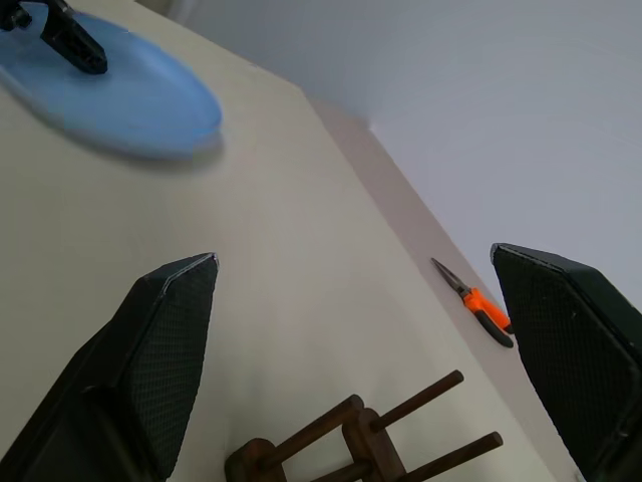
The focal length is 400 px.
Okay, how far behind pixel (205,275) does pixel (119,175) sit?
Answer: Around 7.6 inches, I think.
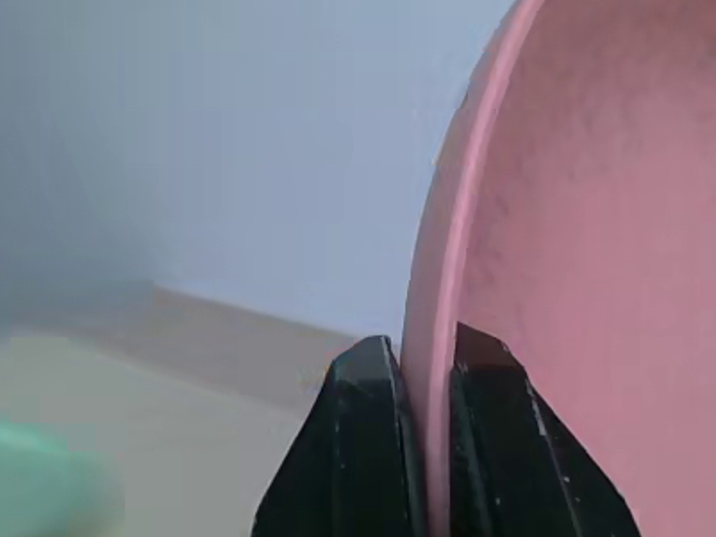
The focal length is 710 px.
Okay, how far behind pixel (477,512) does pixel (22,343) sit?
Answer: Around 29.1 inches, I think.
